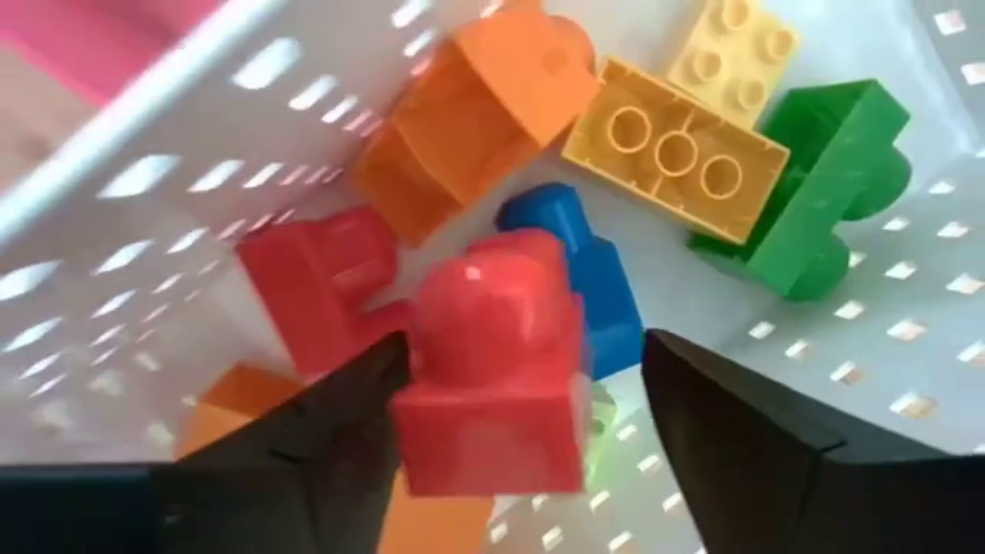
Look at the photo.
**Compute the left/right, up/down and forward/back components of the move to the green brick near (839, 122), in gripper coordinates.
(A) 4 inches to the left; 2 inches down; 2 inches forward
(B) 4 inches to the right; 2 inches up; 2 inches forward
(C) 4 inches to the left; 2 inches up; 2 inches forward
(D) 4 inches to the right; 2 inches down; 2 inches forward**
(B) 4 inches to the right; 2 inches up; 2 inches forward

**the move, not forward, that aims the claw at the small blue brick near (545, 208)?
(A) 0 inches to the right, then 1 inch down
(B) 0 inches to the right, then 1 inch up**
(B) 0 inches to the right, then 1 inch up

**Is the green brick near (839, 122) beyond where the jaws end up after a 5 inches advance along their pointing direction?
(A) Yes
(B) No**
(B) No

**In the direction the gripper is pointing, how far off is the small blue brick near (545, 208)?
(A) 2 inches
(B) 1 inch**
(A) 2 inches

